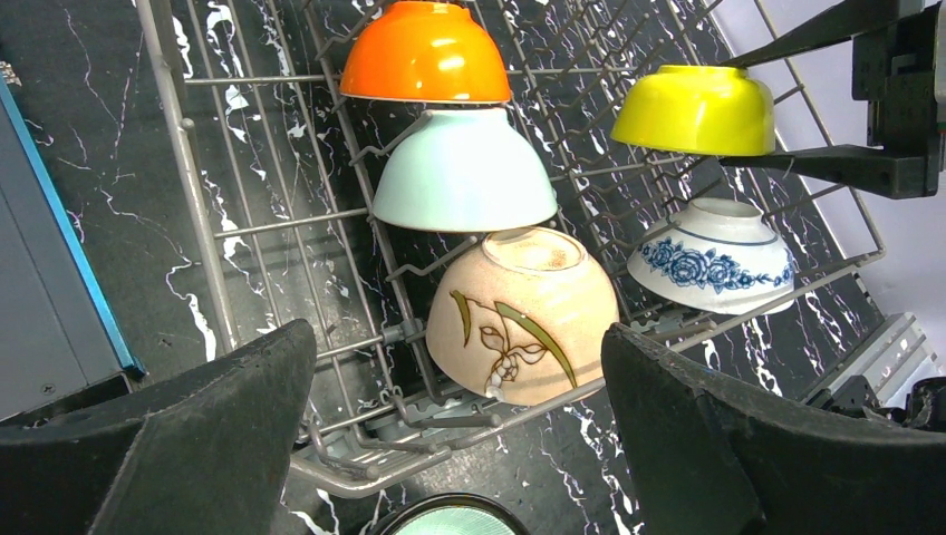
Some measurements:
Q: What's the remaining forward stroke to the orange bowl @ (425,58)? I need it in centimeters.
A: ~19.9 centimeters
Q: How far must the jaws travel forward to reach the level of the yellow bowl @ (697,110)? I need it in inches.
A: ~7.6 inches
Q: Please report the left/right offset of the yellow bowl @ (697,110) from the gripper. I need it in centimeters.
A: 15.1 centimeters right
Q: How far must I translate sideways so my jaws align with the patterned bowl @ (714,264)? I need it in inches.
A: 6.7 inches right
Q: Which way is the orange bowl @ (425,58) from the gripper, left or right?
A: Left
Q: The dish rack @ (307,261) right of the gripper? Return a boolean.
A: False
